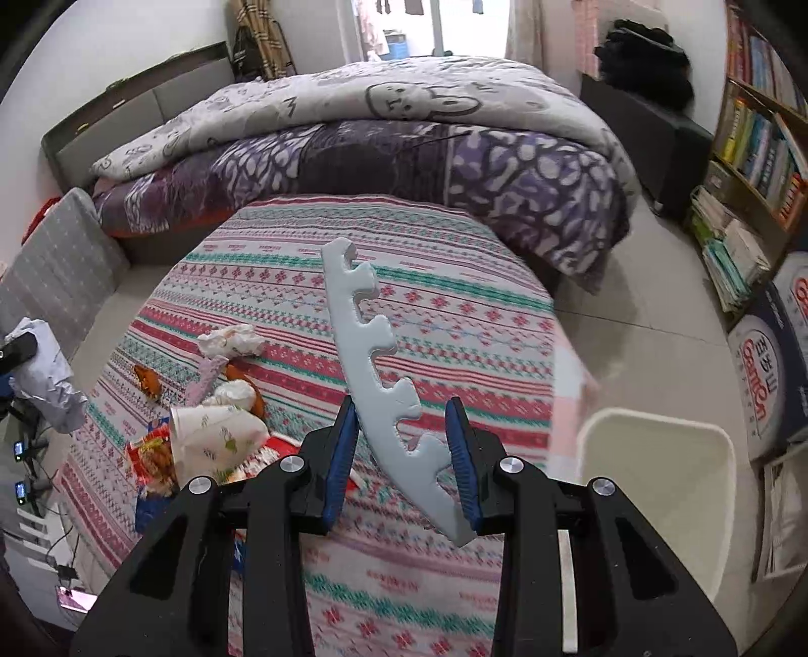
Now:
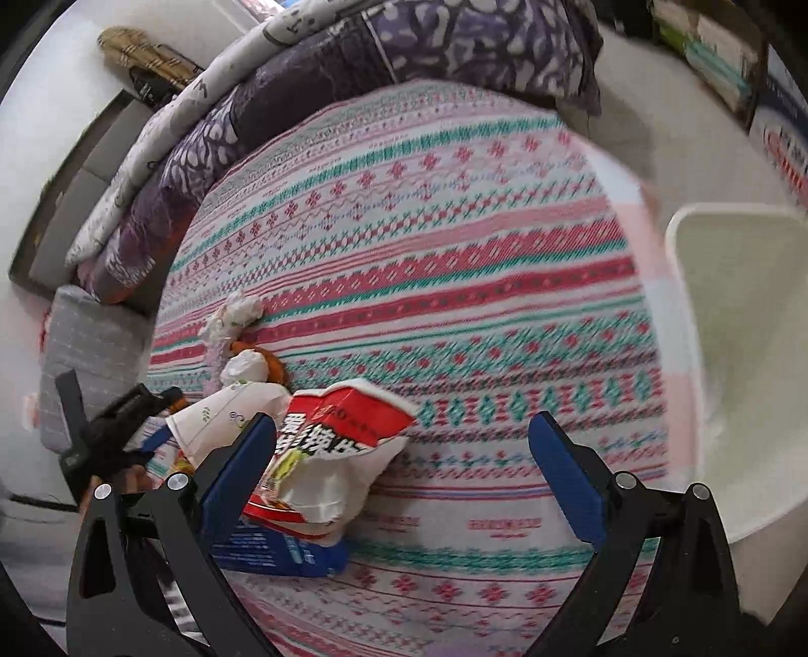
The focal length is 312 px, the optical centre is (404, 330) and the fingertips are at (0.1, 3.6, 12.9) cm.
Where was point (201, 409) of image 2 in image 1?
[201, 414]
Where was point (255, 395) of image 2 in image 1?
[244, 422]
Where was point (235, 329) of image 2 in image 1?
[233, 354]
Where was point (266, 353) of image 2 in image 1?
[256, 388]
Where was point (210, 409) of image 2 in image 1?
[209, 418]
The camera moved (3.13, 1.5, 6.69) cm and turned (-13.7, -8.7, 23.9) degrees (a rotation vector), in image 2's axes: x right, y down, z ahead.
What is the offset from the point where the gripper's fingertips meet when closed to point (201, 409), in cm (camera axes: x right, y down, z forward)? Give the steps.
Match in image 1: (201, 414)
Lens distortion: too large to triangulate
Estimated depth ≈ 15.1 cm
Right of the camera ≈ -11.9 cm
Down from the camera ≈ 4.7 cm
Offset = (right, down, depth) - fingertips = (-11.9, 4.7, 15.1) - (0.1, 3.6, 12.9) = (-12.0, 1.1, 2.2) cm
Would the fingertips close on that exact spot? no
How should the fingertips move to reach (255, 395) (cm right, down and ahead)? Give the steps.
Match in image 1: (244, 422)
Lens distortion: large, but it has little effect on this depth
With the camera's turn undone = (244, 422) rotated by (13.7, 8.7, -23.9) degrees = (336, 385)
Parallax in x = 336 - 255 = 81 px
Pixels from centre = 336 - 404 = -68 px
Depth = (focal length × move right - pixels from centre × move ahead) / parallax = (312 × 3.13 - (-68) × 6.69) / 81 = (976.56 - (-454.92)) / 81 = 1431.48 / 81 = 17.7 cm
Right of the camera ≈ -9.3 cm
Down from the camera ≈ 4.1 cm
Offset = (right, down, depth) - fingertips = (-9.3, 4.1, 17.7) - (0.1, 3.6, 12.9) = (-9.4, 0.5, 4.8) cm
Would the fingertips close on that exact spot? no
